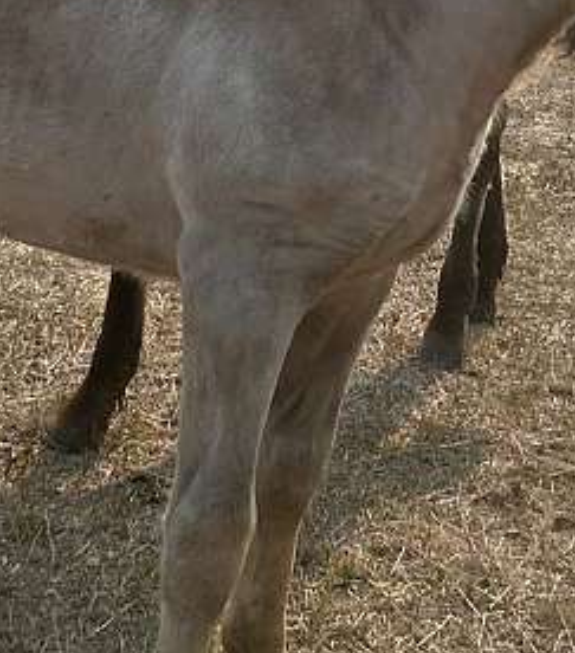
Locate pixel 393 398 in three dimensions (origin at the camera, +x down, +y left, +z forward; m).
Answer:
(0.24, -0.36, 4.92)

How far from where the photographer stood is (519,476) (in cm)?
446

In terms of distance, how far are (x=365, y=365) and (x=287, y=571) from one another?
80.8 inches

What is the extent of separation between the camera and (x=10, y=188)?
290cm

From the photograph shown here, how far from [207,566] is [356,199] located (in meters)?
0.73

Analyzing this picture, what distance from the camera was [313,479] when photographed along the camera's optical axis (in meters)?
3.13

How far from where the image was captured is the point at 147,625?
3.64 m

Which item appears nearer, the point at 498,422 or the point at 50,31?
the point at 50,31

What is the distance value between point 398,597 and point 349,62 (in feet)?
5.85

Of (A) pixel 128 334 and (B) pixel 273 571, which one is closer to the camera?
(B) pixel 273 571

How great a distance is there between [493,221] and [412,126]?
3.06 m

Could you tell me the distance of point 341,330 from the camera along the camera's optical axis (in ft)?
9.77

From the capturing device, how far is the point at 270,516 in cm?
312

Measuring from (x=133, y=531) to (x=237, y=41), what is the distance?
190cm

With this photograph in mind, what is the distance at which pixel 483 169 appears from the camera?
205 inches

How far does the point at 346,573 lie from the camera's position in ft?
12.8

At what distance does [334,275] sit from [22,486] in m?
1.91

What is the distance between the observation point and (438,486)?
172 inches

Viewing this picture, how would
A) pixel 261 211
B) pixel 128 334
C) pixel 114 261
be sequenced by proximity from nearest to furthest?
pixel 261 211
pixel 114 261
pixel 128 334

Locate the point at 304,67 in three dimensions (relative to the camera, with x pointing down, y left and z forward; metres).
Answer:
(-0.45, -0.03, 2.47)

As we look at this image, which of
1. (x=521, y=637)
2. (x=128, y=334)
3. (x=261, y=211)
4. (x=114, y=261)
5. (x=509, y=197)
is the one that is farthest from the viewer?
(x=509, y=197)

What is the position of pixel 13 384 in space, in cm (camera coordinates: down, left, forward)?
(19, 90, 473)

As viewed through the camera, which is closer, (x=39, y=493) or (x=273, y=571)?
(x=273, y=571)
